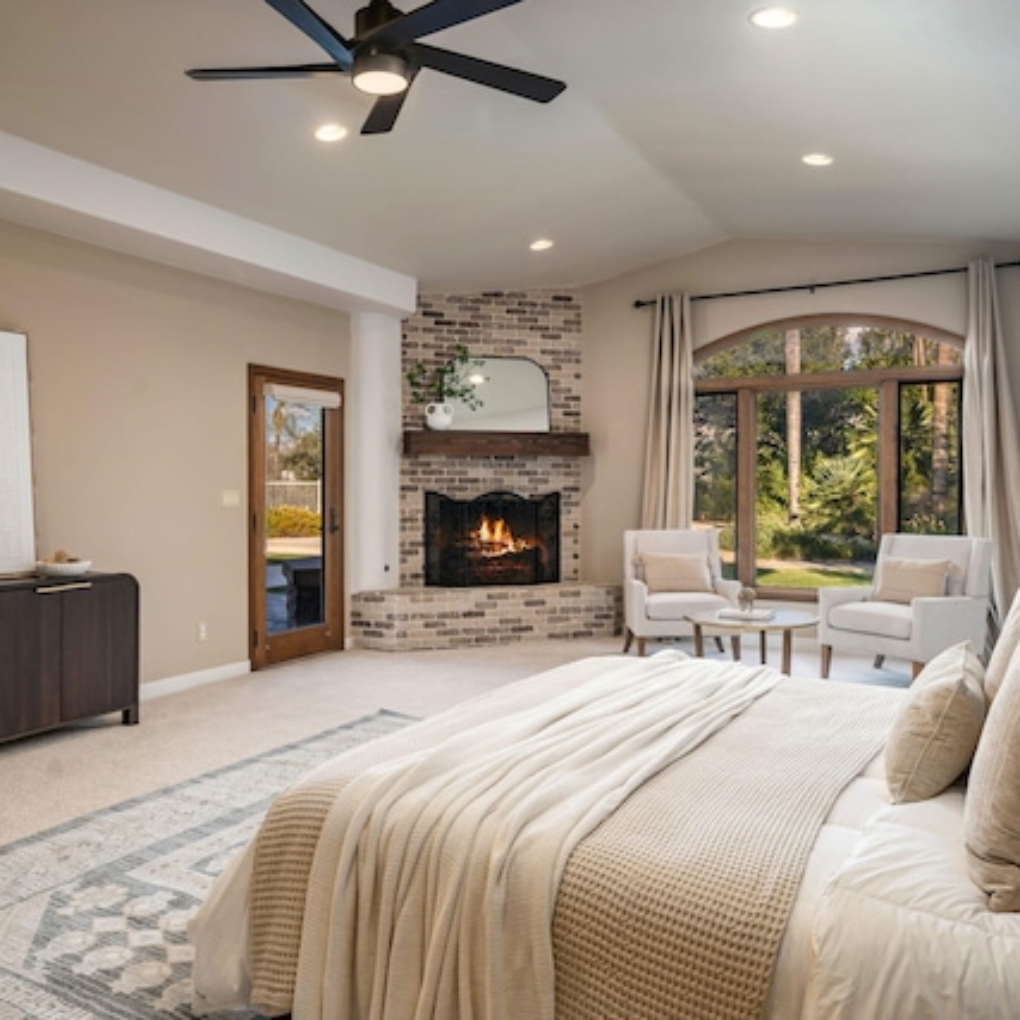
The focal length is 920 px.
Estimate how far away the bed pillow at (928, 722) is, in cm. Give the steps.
Endpoints: (964, 643), (911, 802)
True span ≈ 35.9 cm
Span in pixels = √((964 - 911)² + (802 - 643)²) = 168 px
Distance from the camera = focal length · true span / span in pixels = 920 · 35.9 / 168 = 196.6 cm
